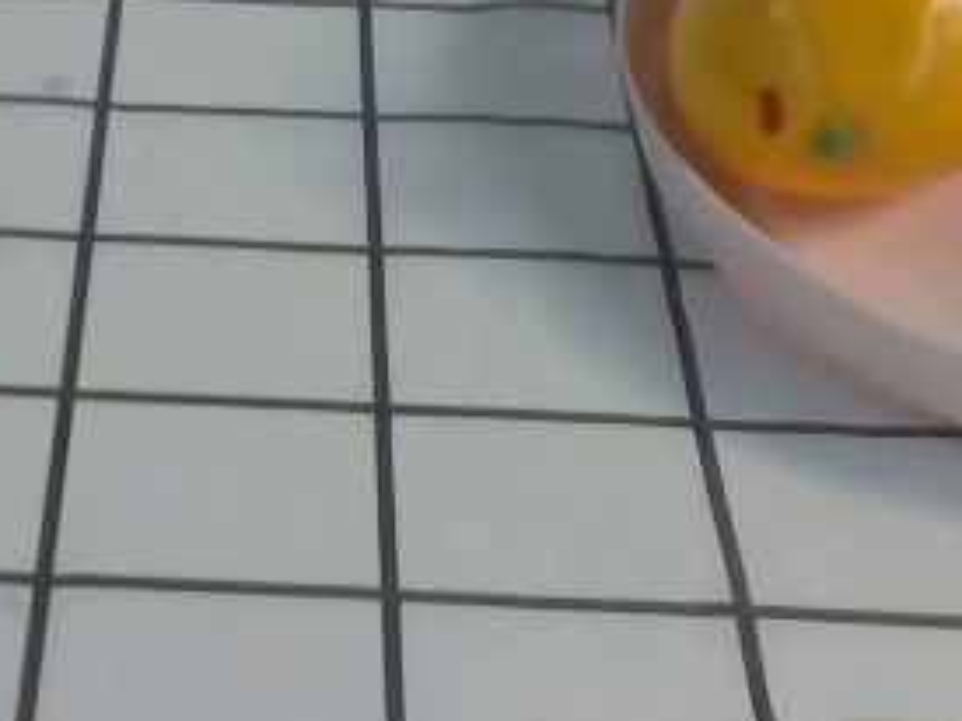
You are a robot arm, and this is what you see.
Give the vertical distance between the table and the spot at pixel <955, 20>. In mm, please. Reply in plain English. It's 47 mm up.
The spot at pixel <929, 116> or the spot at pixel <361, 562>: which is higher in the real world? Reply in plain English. It's the spot at pixel <929, 116>.
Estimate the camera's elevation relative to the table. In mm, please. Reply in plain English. The camera is at 209 mm.
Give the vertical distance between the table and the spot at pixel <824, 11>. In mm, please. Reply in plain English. It's 46 mm up.
